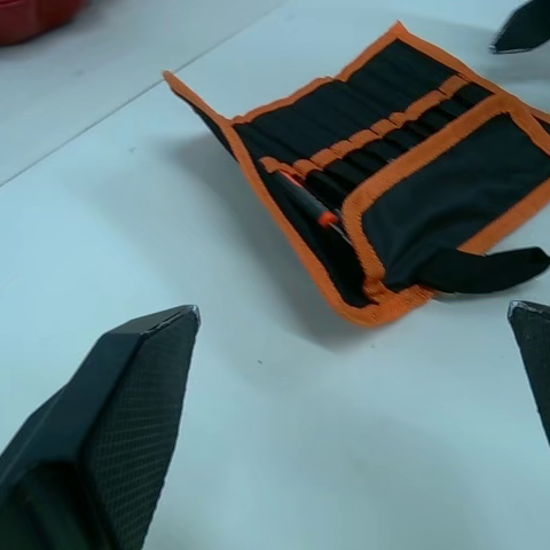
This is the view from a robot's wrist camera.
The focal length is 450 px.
Prompt: Quick check: width of the black strap at pixel <452, 269>, in millimetres?
Response: 16 millimetres.

Prompt: Could you work out the distance between the black strap at pixel <452, 269> and the tool roll at pixel <424, 160>, in millimetres?
Response: 64 millimetres.

Prompt: From the camera's point of view, is the black strap at pixel <452, 269> or the tool roll at pixel <424, 160> farther away?
Response: The tool roll.

